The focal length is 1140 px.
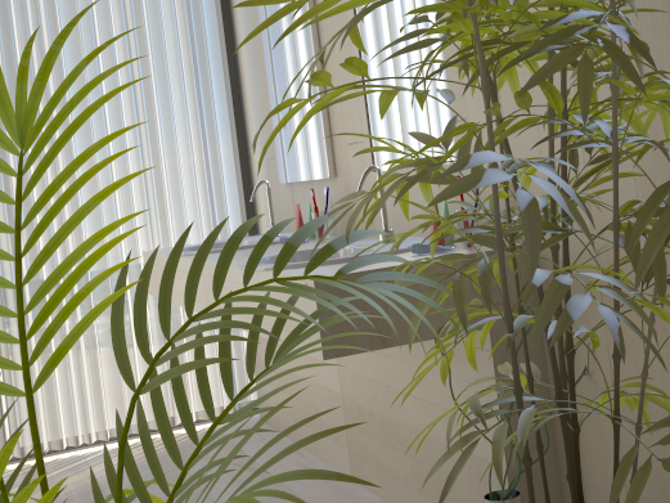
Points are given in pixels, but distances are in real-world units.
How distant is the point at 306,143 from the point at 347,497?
1277 mm

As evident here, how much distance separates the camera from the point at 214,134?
16.1 feet

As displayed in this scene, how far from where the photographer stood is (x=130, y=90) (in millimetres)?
4806

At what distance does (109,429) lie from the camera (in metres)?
4.87

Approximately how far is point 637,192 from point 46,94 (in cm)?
311

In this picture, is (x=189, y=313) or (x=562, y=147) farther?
(x=562, y=147)

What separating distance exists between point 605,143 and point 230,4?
389 cm

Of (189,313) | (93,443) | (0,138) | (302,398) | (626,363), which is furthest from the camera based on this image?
(93,443)

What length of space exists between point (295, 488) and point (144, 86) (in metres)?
1.93

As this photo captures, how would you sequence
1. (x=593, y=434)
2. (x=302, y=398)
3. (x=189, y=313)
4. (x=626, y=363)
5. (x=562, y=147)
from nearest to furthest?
(x=189, y=313), (x=562, y=147), (x=626, y=363), (x=593, y=434), (x=302, y=398)

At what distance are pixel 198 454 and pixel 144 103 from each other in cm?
377

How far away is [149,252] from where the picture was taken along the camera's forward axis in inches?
181

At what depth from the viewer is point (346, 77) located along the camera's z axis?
370cm

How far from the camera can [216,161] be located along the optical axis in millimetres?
4928

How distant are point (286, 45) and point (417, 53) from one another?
1.20 m

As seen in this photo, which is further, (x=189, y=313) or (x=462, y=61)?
(x=462, y=61)

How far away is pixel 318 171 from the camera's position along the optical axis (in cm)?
406

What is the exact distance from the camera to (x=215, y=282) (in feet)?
4.17

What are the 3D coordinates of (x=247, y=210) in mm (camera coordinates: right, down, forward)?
(-381, -185, 5080)

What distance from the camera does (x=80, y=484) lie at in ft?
14.0

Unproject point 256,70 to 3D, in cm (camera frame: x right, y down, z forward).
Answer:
(-33, -76, 476)

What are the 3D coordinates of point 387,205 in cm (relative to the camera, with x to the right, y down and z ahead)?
(16, -14, 351)

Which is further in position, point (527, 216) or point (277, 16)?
point (277, 16)
